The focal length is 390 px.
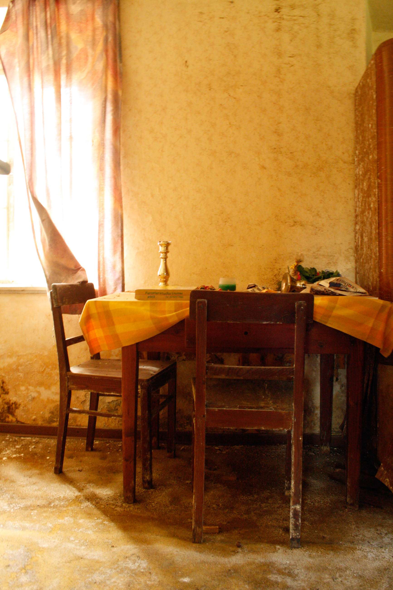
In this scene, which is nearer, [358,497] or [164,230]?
[358,497]

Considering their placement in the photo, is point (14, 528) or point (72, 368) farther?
point (72, 368)

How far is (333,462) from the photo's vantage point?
2.22m

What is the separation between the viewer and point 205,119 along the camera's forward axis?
8.32 feet

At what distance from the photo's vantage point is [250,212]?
8.27 feet

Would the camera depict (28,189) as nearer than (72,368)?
No

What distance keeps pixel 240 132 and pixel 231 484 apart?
2.08m

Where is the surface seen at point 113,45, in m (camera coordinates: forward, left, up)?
(2.48, 0.53, 1.58)

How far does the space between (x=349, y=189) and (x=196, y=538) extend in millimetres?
2118

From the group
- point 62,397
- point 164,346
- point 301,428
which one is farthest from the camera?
point 62,397

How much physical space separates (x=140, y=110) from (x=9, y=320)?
5.40 feet

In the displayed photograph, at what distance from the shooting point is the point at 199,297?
1380 mm

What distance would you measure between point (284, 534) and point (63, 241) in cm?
197

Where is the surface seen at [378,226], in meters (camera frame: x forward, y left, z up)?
(2.07, -0.97, 0.37)

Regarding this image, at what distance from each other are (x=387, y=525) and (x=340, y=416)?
0.89 m

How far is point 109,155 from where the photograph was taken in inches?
96.6

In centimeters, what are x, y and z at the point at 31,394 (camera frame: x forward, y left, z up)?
(260, 110, -66)

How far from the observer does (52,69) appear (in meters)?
2.49

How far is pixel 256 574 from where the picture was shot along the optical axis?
1292 millimetres

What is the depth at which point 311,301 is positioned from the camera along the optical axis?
140 centimetres

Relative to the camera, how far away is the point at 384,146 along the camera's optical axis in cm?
202

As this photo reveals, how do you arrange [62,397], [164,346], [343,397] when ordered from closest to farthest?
[164,346] → [62,397] → [343,397]

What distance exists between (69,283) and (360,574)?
1.83 meters
